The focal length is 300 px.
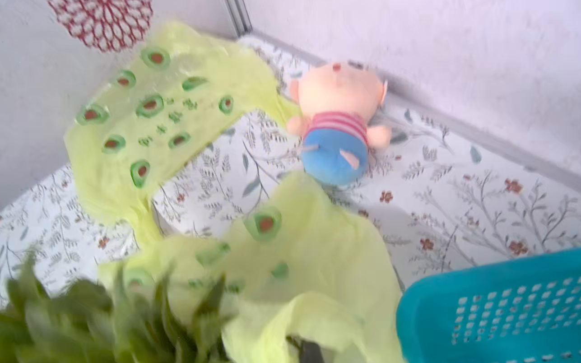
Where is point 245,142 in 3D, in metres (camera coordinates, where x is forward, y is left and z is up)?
(0.512, 0.074, 0.061)

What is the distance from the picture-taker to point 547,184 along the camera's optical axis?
0.347 m

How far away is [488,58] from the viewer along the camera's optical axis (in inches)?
14.70

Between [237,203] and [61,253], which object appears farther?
[61,253]

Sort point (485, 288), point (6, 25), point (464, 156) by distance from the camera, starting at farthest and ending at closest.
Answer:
point (6, 25) > point (464, 156) > point (485, 288)

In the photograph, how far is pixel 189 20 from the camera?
690 mm

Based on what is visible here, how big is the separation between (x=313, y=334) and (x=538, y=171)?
417 mm

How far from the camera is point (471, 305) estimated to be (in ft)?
0.751

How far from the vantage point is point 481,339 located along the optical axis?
10.44 inches

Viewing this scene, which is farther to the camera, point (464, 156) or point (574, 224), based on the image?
point (464, 156)

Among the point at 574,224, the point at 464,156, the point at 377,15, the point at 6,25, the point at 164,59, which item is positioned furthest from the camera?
the point at 164,59

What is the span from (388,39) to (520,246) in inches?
12.82

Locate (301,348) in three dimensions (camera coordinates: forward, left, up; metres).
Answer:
(0.088, -0.003, -0.046)

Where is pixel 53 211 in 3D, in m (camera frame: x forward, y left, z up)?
(0.530, 0.404, -0.049)

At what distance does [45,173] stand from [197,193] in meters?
0.404

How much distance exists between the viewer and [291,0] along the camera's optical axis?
1.919 ft

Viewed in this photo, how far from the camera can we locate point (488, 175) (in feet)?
1.219

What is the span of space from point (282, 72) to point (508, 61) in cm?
37.5

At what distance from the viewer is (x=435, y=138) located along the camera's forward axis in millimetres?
422

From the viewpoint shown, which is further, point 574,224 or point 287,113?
point 287,113

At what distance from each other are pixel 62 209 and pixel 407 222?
0.556 m

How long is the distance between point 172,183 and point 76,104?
30.5 cm

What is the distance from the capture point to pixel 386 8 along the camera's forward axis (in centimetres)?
44.0
